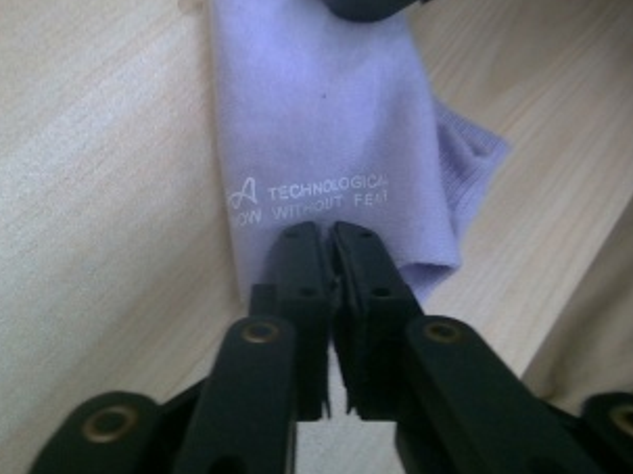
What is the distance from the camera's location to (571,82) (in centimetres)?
17.3

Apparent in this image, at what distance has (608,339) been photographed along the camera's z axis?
0.28m

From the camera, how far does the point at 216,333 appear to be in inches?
4.53

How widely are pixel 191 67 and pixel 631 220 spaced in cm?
26.5

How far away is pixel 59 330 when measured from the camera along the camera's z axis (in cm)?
10.0

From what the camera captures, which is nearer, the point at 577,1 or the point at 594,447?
the point at 594,447

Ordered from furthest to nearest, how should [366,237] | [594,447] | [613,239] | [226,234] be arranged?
[613,239]
[226,234]
[366,237]
[594,447]

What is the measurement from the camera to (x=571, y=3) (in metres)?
0.17

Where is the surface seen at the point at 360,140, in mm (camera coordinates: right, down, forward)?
(9, -21, 98)

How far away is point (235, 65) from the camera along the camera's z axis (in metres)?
0.09

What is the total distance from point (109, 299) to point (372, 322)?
6.5 centimetres

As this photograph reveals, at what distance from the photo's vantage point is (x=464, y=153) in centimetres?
12.7

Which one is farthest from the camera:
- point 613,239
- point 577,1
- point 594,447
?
point 613,239

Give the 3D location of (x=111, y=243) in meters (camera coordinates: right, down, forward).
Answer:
(-0.049, 0.002, 0.105)

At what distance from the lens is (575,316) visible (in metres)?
0.28

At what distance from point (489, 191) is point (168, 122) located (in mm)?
106

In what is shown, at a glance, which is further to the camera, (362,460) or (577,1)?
(577,1)

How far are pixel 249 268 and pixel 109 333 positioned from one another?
40 mm

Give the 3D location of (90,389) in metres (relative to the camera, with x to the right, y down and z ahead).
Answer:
(-0.053, 0.036, 0.102)

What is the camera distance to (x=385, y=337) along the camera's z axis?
0.250 ft

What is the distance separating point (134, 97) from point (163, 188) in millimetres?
24

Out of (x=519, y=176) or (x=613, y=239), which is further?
(x=613, y=239)

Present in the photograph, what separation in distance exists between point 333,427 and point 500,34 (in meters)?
0.14
